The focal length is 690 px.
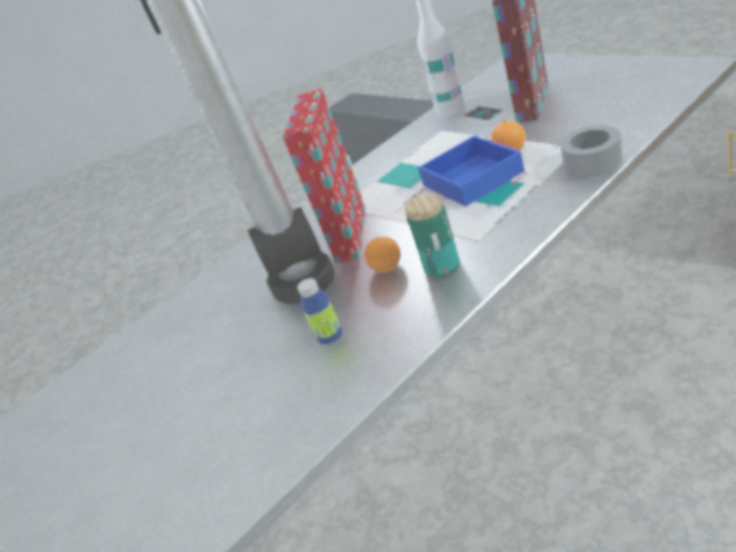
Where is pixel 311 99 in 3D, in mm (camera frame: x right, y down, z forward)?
(-106, -329, 1295)

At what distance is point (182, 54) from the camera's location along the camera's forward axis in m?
1.09

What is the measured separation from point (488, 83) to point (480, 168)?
0.47 metres

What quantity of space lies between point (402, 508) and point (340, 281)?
679mm

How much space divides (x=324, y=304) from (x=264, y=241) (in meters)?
0.19

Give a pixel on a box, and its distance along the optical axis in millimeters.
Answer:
[520,44], 1471 millimeters

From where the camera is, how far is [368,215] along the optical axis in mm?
1455

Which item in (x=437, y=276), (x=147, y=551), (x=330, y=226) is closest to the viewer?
(x=147, y=551)

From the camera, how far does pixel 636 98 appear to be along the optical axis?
4.934ft

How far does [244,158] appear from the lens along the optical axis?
1.16 metres

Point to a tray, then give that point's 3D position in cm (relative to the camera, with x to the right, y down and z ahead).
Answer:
(468,166), at (21.7, -23.7, 148.0)

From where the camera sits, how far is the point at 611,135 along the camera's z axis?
1306mm

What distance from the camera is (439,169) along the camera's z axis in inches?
58.21

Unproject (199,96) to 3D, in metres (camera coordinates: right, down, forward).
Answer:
(-0.271, -0.288, 1.120)

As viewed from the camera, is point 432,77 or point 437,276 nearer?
point 437,276

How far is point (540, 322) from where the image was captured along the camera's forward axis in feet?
6.65

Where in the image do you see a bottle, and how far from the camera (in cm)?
(319,312), 110.8 cm

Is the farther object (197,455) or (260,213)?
(260,213)

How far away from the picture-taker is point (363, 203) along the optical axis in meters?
1.46

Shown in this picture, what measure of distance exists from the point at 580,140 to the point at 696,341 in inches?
29.60
